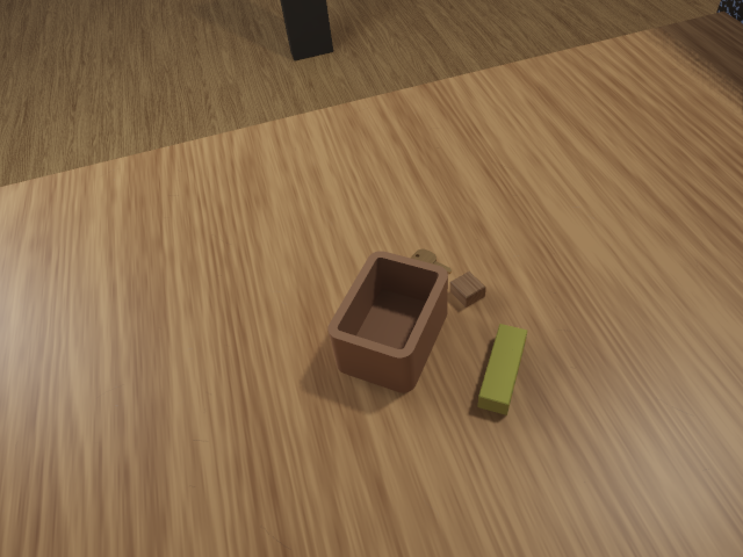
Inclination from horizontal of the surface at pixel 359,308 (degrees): 90
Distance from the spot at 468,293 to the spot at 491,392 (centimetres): 10
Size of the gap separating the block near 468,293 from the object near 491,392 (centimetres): 4
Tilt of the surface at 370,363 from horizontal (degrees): 90
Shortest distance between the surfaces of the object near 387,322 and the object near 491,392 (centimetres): 5
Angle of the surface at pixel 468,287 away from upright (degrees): 89
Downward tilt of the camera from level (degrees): 49
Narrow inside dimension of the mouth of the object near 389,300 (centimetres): 6
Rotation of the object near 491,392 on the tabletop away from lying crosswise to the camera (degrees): 70
